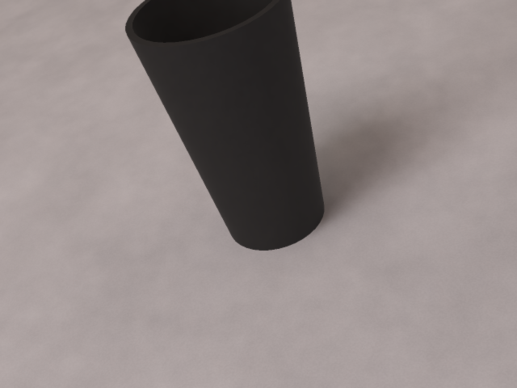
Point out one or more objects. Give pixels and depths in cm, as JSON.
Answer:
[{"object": "cup", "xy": [237, 109], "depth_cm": 30.1}]

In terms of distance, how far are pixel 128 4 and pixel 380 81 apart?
27.5 centimetres

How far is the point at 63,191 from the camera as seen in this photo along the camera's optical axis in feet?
1.444

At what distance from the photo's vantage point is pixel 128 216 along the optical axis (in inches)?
15.93

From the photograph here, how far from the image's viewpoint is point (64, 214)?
0.421 m

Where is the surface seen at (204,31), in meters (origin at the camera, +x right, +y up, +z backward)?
(-0.023, 0.071, -0.342)

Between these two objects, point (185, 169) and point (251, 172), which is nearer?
point (251, 172)

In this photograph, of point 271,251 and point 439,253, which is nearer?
point 439,253

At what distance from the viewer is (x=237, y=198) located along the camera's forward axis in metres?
0.334

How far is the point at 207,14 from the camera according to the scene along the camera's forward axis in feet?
1.113

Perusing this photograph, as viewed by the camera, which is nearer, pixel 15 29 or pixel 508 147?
pixel 508 147

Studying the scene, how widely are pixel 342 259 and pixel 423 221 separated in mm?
39

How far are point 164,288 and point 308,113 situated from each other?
0.333 feet

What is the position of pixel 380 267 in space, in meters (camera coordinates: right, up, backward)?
(0.051, -0.031, -0.327)

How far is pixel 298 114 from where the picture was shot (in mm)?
320

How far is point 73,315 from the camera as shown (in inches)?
14.00

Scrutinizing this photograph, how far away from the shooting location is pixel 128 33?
0.994 ft

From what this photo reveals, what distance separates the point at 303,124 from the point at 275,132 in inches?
0.69
